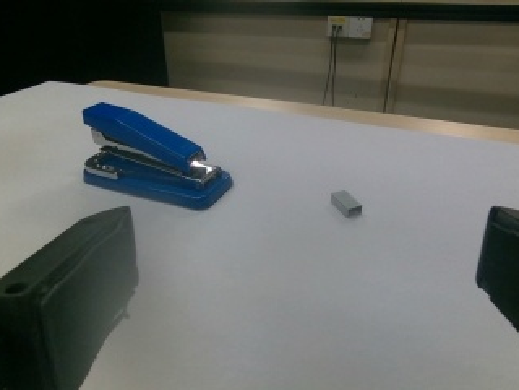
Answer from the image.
**Question:** To carry the stapler at pixel <148, 164> over to the staple block at pixel <349, 207>, should the arm head toward the right side of the frame?
A: yes
B: no
**Answer:** A

**Question:** Which side border of the image, left or right, has less space between it and the staple block at pixel <349, 207>?
A: right
B: left
**Answer:** A

